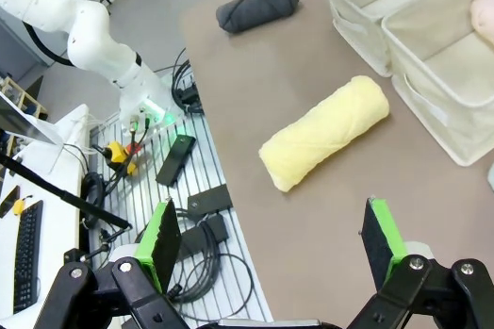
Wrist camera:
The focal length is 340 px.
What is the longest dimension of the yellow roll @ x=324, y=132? around 21.8 centimetres
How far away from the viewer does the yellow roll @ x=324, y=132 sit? around 51.8 centimetres
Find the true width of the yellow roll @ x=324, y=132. around 7.6 centimetres
